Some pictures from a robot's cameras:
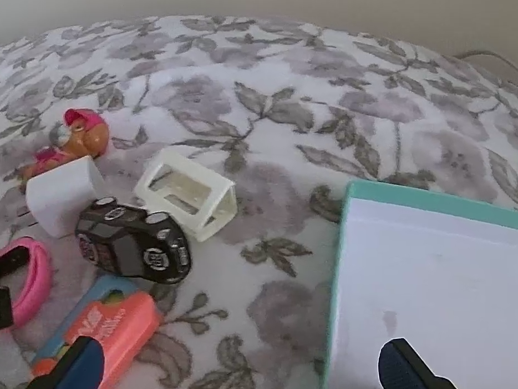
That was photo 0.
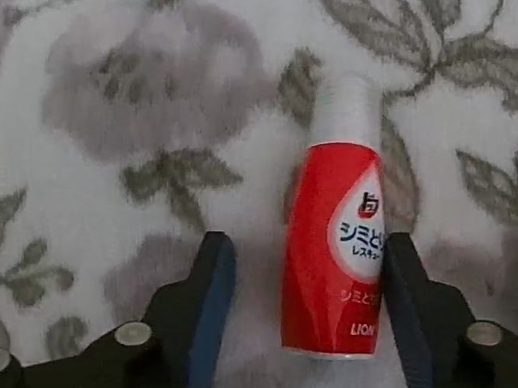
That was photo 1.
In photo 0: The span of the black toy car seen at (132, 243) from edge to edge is 3.4 cm.
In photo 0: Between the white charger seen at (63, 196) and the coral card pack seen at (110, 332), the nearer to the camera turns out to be the coral card pack.
